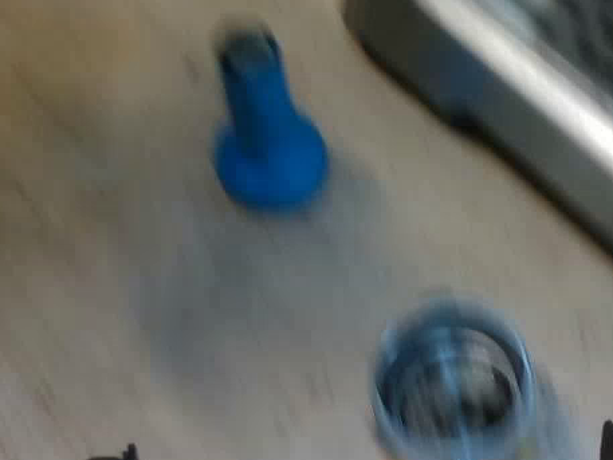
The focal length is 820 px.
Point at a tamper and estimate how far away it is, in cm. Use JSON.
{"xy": [267, 134], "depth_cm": 34.1}
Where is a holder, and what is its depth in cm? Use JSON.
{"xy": [452, 382], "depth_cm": 30.8}
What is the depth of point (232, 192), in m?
0.36
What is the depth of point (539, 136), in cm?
33.4
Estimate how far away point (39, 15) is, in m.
0.42
